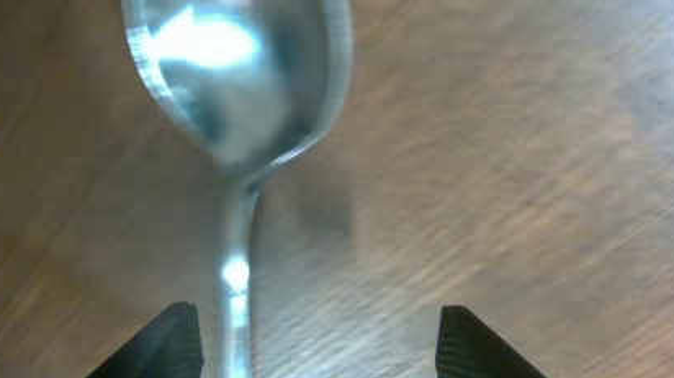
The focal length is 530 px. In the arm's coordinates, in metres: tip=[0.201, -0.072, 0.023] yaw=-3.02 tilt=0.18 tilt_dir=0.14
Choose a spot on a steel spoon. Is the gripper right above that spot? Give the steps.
Steel spoon: pixel (236, 5)
Where the gripper would land: (340, 219)
Error right in the picture ≈ -0.022 m
Error up in the picture ≈ 0.050 m
Picture right, in the arm's axes = (cos(yaw), sin(yaw)) = (cos(-3.02), sin(-3.02)) = (-0.993, -0.121)
Picture up, in the arm's axes = (-sin(yaw), cos(yaw)) = (0.121, -0.993)
Move = error right × picture right + error up × picture up = -0.022 × (-0.993, -0.121) + 0.050 × (0.121, -0.993) = (0.028, -0.047) m
Target = tip + move = (0.201, -0.072) + (0.028, -0.047) = (0.229, -0.119) m
Distance to move = √(0.028² + (-0.047)²) = 0.055 m
Lined up (within 0.02 m)? 0.055 ≥ 0.02, so no
